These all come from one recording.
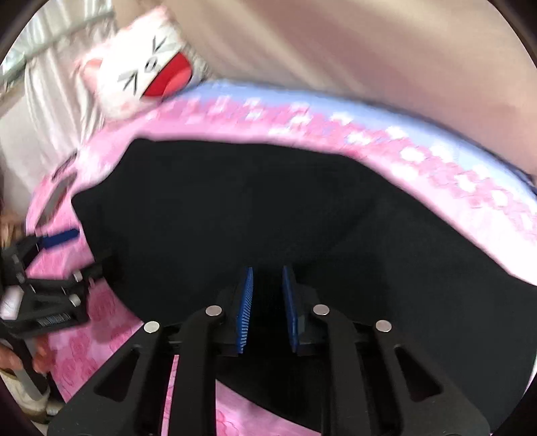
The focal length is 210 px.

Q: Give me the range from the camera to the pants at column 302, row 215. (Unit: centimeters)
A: 17.9 centimetres
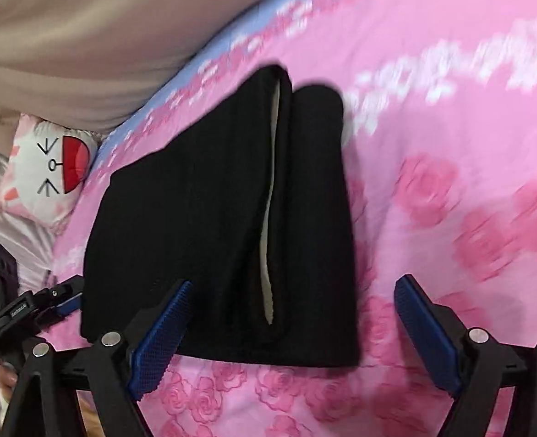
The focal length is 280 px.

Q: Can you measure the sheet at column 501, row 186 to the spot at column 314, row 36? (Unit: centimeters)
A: 29.2 centimetres
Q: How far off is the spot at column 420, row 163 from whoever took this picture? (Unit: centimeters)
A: 15.7 centimetres
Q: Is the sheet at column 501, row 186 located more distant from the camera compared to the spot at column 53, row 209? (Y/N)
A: N
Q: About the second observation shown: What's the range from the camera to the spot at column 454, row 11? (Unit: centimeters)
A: 17.3 centimetres
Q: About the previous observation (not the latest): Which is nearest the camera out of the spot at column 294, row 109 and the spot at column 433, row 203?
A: the spot at column 433, row 203
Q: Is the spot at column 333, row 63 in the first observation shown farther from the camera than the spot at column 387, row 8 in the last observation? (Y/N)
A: Y
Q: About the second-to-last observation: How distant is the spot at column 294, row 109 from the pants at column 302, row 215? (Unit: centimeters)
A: 27.5 centimetres
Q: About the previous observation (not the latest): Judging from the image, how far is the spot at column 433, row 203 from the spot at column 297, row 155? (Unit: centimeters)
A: 18.0 centimetres
